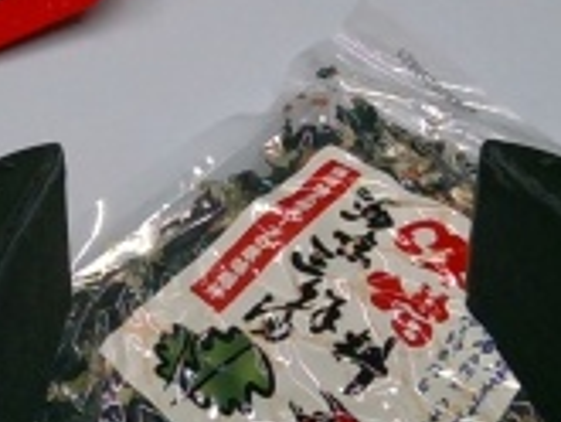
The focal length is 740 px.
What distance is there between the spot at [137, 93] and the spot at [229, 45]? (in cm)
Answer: approx. 5.2 cm
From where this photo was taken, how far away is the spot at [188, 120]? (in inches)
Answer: approx. 12.0 in
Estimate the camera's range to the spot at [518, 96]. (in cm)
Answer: approx. 32.8 cm
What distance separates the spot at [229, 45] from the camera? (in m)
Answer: approx. 0.337 m
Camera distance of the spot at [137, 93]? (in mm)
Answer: approx. 313 mm
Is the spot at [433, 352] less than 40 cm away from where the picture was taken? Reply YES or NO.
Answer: YES
